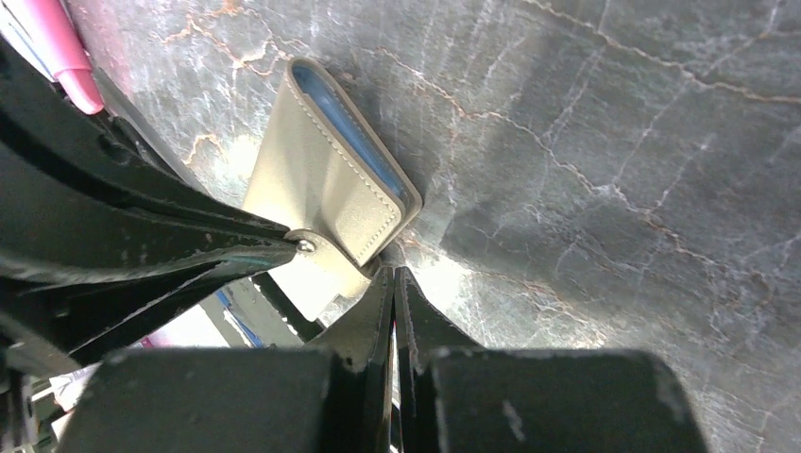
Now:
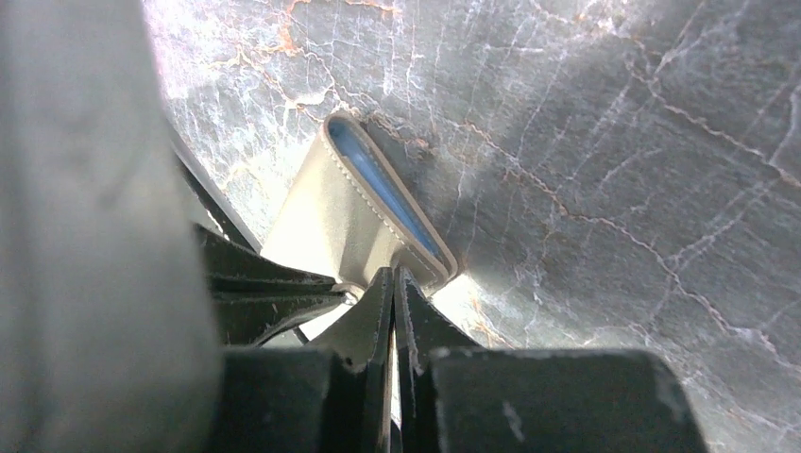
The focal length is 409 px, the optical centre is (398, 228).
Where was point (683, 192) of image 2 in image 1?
[544, 72]
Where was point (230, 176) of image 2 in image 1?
[193, 148]
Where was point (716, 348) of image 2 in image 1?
[587, 210]
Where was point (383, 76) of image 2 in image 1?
[309, 20]
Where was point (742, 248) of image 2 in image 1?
[592, 113]
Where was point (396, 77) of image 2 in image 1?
[320, 18]
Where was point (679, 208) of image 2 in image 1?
[544, 87]
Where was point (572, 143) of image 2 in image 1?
[460, 48]
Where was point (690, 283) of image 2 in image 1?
[561, 155]
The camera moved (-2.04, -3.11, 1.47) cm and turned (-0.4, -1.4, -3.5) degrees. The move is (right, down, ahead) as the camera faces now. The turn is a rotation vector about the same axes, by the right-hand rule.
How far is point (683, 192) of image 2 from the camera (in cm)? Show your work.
Same point in image 1: (544, 72)
Lens distortion: small
With the camera's turn undone = (544, 72) rotated by (0.4, 1.4, 3.5) degrees = (565, 77)
Parallax in x = 565 − 683 = -118 px
Pixels from centre = 565 − 398 = 167 px
Depth = (focal length × move right − pixels from centre × move ahead) ÷ parallax = (409 × (-2.04) − 167 × 1.47) ÷ (-118) = (-834.36 − 245.49) ÷ (-118) = -1079.85 ÷ (-118) = 9.2 cm
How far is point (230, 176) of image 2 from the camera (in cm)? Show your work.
Same point in image 1: (193, 148)
Lens distortion: small
With the camera's turn undone = (193, 148) rotated by (0.4, 1.4, 3.5) degrees = (210, 134)
Parallax in y = 134 − 176 = -42 px
Pixels from centre = 134 − 228 = -94 px
Depth = (focal length × move down − pixels from centre × move ahead) ÷ parallax = (409 × (-3.11) − (-94) × 1.47) ÷ (-42) = (-1271.99 − (-138.18)) ÷ (-42) = -1133.81 ÷ (-42) = 27.0 cm
